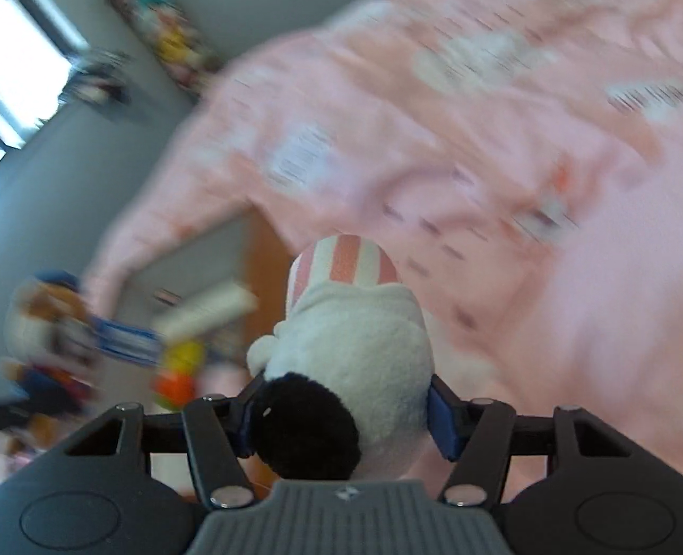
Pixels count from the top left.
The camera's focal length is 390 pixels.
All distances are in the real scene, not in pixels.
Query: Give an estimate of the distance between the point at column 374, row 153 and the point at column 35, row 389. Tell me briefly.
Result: Around 444 mm, point to point.
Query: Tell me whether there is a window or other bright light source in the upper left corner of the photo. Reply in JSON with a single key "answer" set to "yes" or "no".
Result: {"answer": "yes"}
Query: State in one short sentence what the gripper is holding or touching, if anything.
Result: The gripper is holding a white plush toy with a black patch and a pink-and-white striped part.
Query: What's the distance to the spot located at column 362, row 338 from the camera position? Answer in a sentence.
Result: I'd say 118 mm.
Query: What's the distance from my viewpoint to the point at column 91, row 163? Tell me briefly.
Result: About 1503 mm.
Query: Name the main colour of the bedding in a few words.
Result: Light pink
